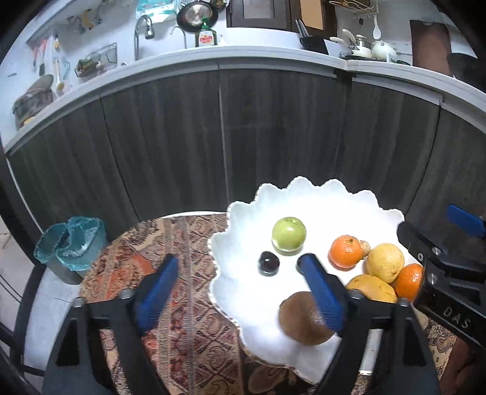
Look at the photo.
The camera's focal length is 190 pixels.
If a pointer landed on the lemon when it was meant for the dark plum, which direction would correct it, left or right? left
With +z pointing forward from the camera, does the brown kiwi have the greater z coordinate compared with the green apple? no
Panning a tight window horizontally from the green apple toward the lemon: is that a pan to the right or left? right
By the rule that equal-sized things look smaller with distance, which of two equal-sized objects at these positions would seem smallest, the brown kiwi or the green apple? the green apple
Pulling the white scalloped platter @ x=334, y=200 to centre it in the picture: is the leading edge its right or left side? left
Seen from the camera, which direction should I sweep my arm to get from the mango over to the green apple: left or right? left
